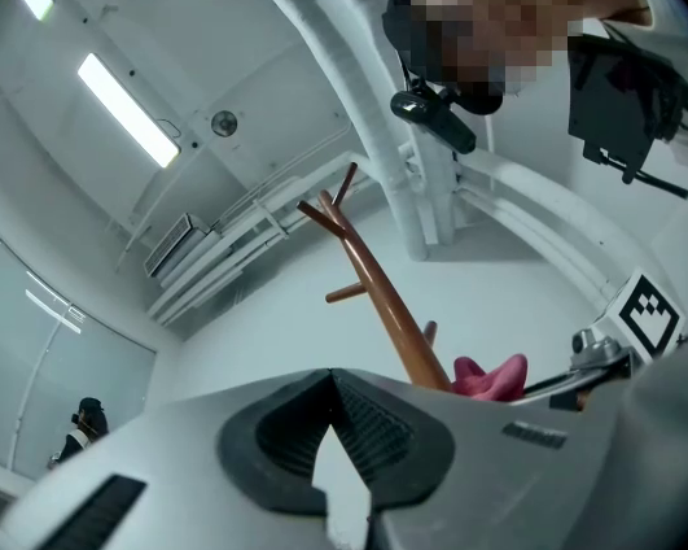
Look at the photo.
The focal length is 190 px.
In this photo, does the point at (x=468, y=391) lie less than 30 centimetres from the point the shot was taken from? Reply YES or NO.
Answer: YES.
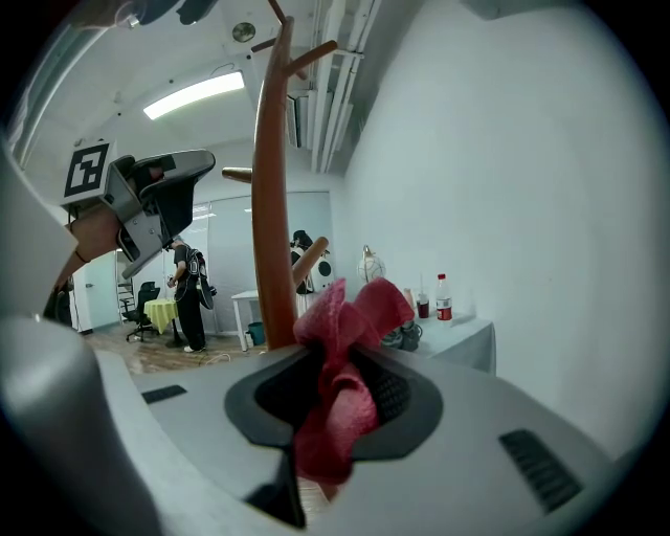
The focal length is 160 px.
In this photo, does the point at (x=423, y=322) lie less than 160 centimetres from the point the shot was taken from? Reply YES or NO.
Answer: YES.
